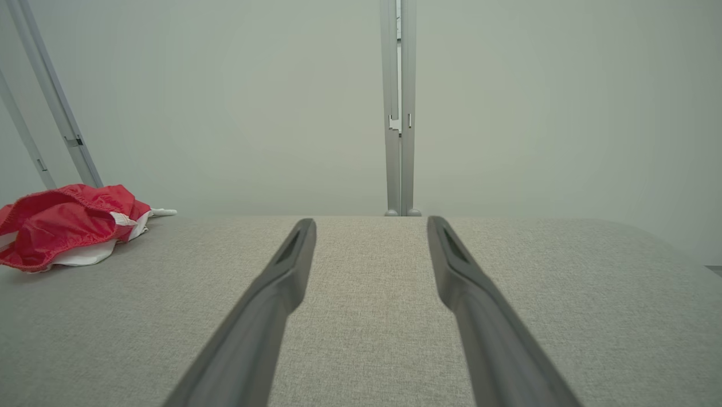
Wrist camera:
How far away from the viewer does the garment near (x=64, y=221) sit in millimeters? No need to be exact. approx. 409 millimeters
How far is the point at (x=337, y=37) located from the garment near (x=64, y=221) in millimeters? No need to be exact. approx. 623 millimeters
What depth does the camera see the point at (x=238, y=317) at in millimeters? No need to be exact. approx. 69 millimeters
